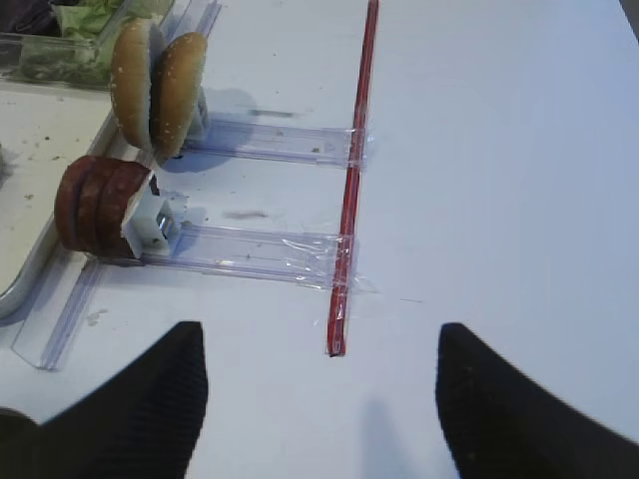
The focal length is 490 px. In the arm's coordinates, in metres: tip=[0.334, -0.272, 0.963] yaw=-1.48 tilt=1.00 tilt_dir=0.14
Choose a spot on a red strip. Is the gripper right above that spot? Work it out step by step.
Red strip: at (335, 338)
Spot straight below the gripper: (343, 472)
Error right in the image ≈ -0.002 m
Error up in the image ≈ 0.074 m
Image right, in the arm's axes = (cos(yaw), sin(yaw)) = (cos(-1.48), sin(-1.48)) = (0.091, -0.996)
Image up, in the arm's axes = (-sin(yaw), cos(yaw)) = (0.996, 0.091)
Move = error right × image right + error up × image up = -0.002 × (0.091, -0.996) + 0.074 × (0.996, 0.091) = (0.074, 0.009) m
Goal = tip + move = (0.334, -0.272) + (0.074, 0.009) = (0.408, -0.263) m
Distance to move = √(0.074² + 0.009²) = 0.075 m
Lined up (within 0.02 m)? 0.075 ≥ 0.02, so no
